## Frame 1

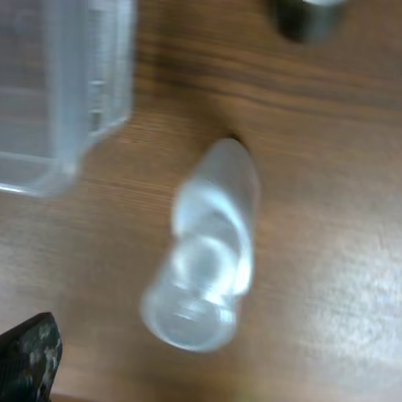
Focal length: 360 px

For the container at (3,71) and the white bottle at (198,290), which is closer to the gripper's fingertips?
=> The white bottle
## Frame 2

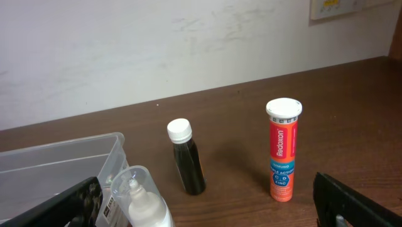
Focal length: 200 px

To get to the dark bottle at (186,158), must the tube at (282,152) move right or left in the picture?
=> Left
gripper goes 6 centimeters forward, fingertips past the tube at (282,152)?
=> Nope
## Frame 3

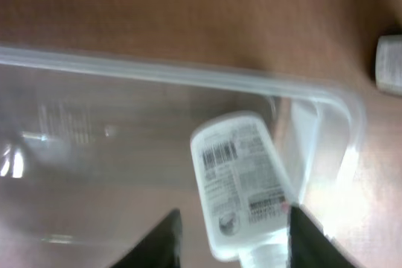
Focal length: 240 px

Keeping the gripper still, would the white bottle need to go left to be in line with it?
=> Yep
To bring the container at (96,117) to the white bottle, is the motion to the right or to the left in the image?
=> Right
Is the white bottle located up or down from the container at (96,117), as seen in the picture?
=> Down
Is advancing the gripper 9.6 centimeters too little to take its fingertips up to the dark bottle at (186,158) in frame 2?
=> Yep
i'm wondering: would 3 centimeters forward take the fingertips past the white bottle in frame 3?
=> Nope
